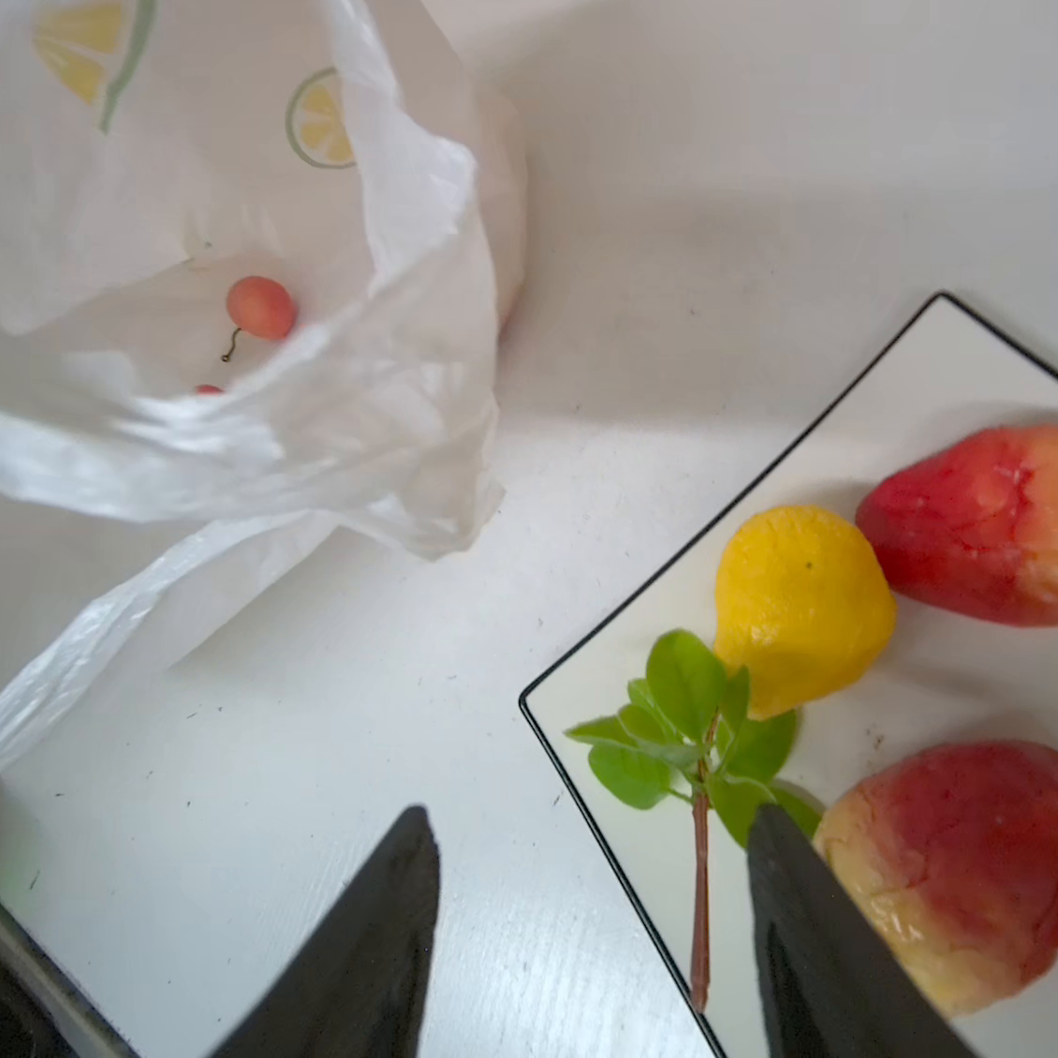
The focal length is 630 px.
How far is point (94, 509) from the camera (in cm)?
7.7
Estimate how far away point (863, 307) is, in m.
0.267
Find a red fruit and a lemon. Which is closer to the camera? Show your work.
Red fruit: at (973, 844), depth ≈ 15.3 cm
Lemon: at (804, 599), depth ≈ 17.9 cm
Depths: 15.3 < 17.9
Closer: red fruit
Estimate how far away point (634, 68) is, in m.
0.385
